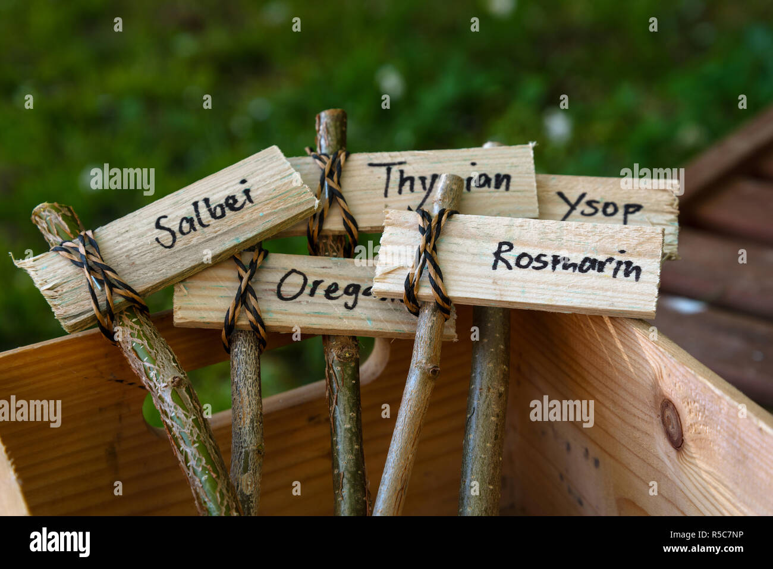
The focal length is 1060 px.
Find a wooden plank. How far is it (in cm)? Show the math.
Location: (184, 234)
Endpoints: (45, 296), (300, 179)
Apparent size = sqrt((300 - 45)^2 + (296 - 179)^2) = 281 px
Actual size ≈ 15.0 cm
Depth = focal length * actual size / apparent size = 1060 * 15.0 / 281 = 56.6 cm
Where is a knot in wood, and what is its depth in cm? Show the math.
Location: (671, 424)
Endpoints: (664, 399), (679, 448)
Apparent size = sqrt((679 - 664)^2 + (448 - 399)^2) = 51 px
Actual size ≈ 2.6 cm
Depth = focal length * actual size / apparent size = 1060 * 2.6 / 51 = 54.0 cm
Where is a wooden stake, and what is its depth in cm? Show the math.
Location: (341, 368)
Endpoints: (329, 109), (350, 514)
Apparent size = sqrt((350 - 329)^2 + (514 - 109)^2) = 406 px
Actual size ≈ 21.9 cm
Depth = focal length * actual size / apparent size = 1060 * 21.9 / 406 = 57.2 cm
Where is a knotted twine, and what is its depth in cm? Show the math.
Location: (430, 260)
Endpoints: (417, 316), (429, 213)
Apparent size = sqrt((429 - 417)^2 + (316 - 213)^2) = 104 px
Actual size ≈ 5.3 cm
Depth = focal length * actual size / apparent size = 1060 * 5.3 / 104 = 54.0 cm
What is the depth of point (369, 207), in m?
0.58
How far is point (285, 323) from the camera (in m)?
0.56
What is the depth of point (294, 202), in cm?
56.7
